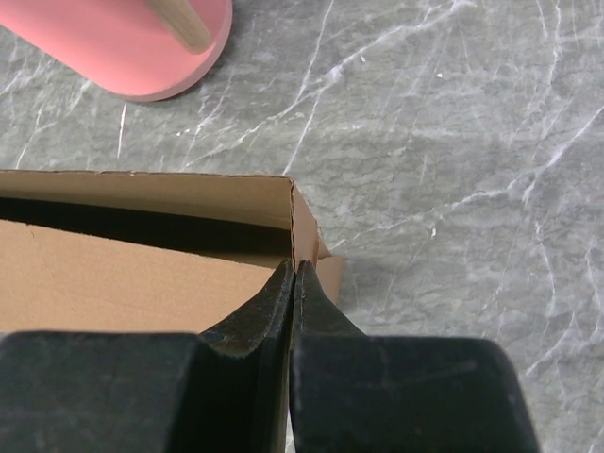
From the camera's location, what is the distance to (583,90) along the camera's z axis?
1.107 ft

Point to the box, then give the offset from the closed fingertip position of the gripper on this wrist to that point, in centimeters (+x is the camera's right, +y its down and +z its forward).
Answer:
(123, 274), offset (-8.8, 0.6, 3.5)

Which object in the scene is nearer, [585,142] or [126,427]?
[126,427]

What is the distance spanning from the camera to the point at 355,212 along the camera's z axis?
0.36 metres

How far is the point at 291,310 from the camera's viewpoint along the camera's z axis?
10.1 cm

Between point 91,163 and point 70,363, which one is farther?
point 91,163

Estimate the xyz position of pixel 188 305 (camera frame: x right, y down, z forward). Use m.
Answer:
(-0.058, 0.039, 0.178)

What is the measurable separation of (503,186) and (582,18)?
0.17 meters

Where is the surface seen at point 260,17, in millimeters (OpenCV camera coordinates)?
(-52, -221, 394)

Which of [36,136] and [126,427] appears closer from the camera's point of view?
[126,427]

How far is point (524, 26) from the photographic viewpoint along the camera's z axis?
351 millimetres

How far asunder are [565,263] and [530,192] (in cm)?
7.0

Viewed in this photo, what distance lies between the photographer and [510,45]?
1.152 feet

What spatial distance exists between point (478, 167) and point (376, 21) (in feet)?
0.59

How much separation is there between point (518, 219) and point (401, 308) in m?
0.13

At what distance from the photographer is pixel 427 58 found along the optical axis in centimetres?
36.2

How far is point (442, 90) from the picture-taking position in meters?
0.36

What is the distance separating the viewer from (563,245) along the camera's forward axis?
12.92 inches
